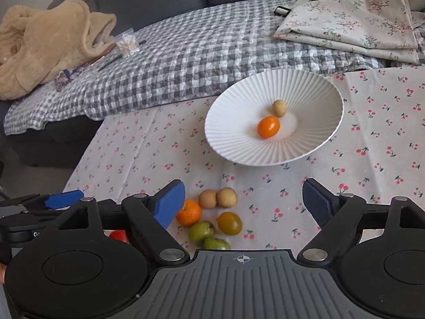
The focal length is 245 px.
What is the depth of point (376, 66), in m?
0.413
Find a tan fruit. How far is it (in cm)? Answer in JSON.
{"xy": [279, 107], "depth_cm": 40.7}
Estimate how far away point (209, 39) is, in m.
0.589
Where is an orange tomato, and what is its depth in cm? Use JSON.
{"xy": [268, 126], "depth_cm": 38.1}
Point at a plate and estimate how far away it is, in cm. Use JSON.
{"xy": [244, 147], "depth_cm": 35.9}
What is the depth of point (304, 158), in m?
0.341
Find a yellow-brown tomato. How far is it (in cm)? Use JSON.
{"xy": [229, 222], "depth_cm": 27.8}
